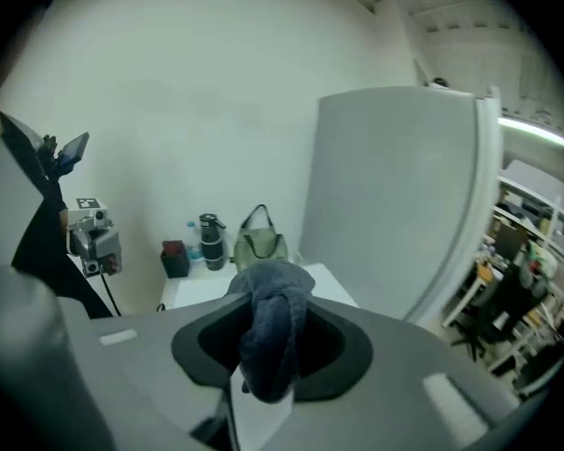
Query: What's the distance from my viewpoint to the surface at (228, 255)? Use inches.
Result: 26 in
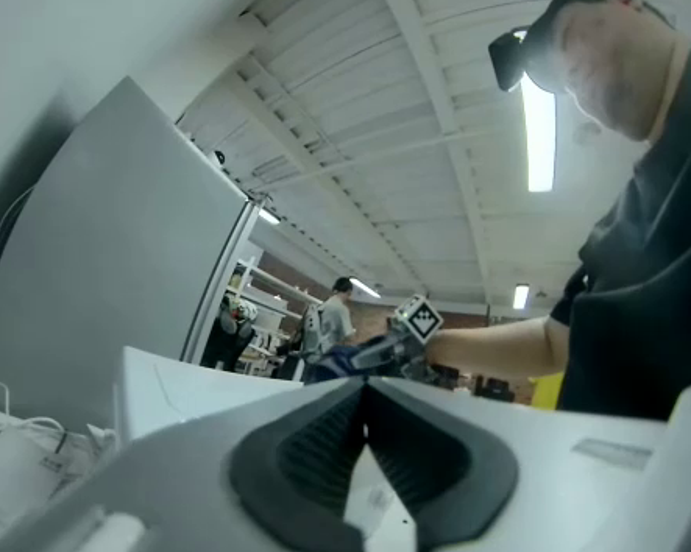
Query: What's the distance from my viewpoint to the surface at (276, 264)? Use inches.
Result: 167 in
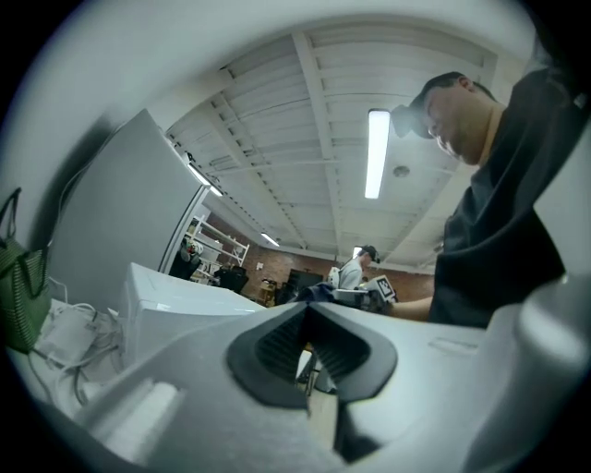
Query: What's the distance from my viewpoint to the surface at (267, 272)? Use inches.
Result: 172 in
